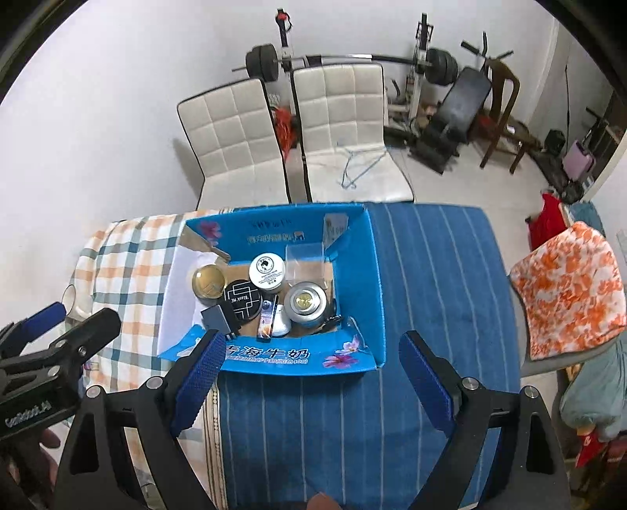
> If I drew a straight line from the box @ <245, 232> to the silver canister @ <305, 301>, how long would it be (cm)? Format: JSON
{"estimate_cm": 16.9}
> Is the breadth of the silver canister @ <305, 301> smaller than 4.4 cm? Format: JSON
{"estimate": false}
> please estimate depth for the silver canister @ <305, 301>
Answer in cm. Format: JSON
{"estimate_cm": 37.7}
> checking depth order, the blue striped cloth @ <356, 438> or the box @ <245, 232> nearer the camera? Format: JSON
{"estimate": "blue striped cloth"}
